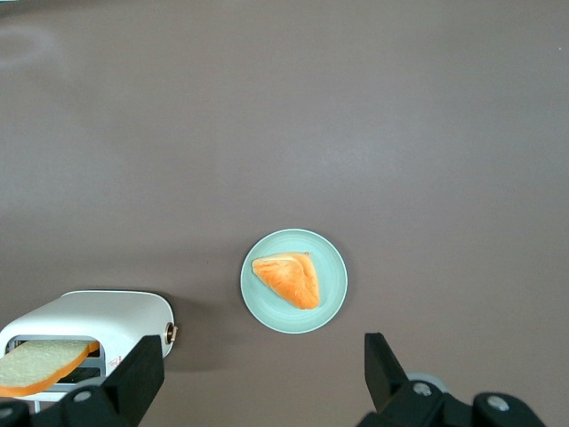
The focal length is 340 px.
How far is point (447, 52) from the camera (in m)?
0.641
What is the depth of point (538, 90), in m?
0.644
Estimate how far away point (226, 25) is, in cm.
64.1
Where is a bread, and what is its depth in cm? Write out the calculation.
Location: (289, 273)
Edges: (264, 283), (317, 279)
Apparent size = sqrt((317 - 264)^2 + (283 - 279)^2) = 53 px
True size ≈ 10.0 cm
Distance = focal length * true size / apparent size = 340 * 10.0 / 53 = 64.2 cm
